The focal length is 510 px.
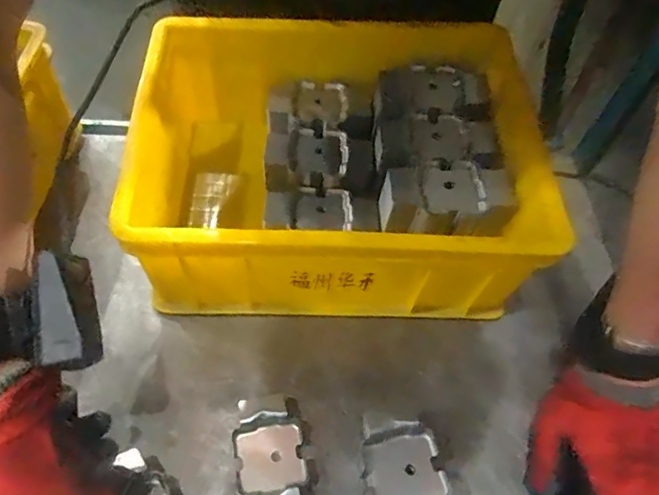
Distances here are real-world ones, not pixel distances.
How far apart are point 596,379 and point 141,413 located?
36.5 cm

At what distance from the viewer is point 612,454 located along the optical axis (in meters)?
0.377

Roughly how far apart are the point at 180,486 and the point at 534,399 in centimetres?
29.8

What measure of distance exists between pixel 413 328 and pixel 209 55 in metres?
0.328

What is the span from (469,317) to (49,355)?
1.145ft

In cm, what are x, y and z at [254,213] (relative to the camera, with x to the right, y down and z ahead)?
(-7.7, -3.5, 52.0)

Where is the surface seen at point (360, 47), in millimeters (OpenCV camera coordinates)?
(30, -197, 517)

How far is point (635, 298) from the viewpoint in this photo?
0.364 meters

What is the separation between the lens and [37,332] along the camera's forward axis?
0.927 feet

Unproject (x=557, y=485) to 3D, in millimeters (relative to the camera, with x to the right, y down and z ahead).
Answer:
(168, 176, 385)

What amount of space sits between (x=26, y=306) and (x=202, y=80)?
12.46 inches

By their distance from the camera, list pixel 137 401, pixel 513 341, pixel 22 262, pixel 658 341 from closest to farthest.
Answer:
pixel 22 262, pixel 658 341, pixel 137 401, pixel 513 341

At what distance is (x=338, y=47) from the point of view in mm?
514

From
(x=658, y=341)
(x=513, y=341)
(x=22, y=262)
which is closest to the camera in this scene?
(x=22, y=262)

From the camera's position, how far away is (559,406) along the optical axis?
1.360 feet

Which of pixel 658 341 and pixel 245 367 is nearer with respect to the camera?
pixel 658 341

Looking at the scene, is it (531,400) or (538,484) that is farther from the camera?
(531,400)

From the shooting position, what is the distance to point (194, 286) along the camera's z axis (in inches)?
16.64

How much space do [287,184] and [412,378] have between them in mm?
210

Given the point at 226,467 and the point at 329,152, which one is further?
the point at 329,152

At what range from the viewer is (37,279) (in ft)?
0.956

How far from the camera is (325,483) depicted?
0.392 metres

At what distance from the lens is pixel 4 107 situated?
302 mm
